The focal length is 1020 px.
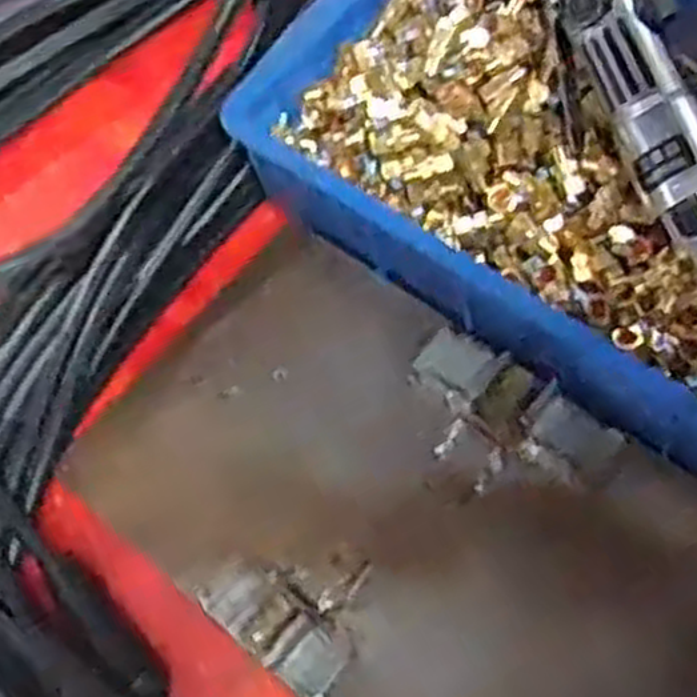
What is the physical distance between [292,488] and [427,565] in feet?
0.240

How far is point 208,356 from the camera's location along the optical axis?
507 mm

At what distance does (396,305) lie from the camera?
1.645 ft

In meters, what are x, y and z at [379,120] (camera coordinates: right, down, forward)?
(0.015, -0.108, 0.480)

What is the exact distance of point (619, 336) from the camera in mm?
447

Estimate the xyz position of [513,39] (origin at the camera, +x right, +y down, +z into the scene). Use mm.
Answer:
(82, -154, 494)

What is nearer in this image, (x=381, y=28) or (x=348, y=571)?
(x=348, y=571)

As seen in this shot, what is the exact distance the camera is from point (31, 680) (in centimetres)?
43.2

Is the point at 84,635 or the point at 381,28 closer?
the point at 84,635

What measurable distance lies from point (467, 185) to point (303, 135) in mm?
85

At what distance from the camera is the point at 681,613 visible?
16.93 inches

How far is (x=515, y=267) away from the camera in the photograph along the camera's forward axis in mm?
456

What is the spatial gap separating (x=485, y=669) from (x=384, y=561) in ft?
0.210

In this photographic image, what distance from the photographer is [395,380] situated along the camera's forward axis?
0.489 m

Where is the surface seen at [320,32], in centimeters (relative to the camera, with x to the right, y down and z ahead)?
(-1.4, -16.2, 51.8)

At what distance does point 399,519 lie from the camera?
0.466m

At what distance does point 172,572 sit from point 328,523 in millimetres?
72

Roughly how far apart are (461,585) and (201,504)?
0.126 meters

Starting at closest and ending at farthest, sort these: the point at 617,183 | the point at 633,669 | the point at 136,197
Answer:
the point at 633,669, the point at 617,183, the point at 136,197

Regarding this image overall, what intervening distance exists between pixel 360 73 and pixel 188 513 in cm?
22.6

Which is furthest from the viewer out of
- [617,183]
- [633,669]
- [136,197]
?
[136,197]

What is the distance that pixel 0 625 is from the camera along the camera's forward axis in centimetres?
44.1

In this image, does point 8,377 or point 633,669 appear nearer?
point 633,669
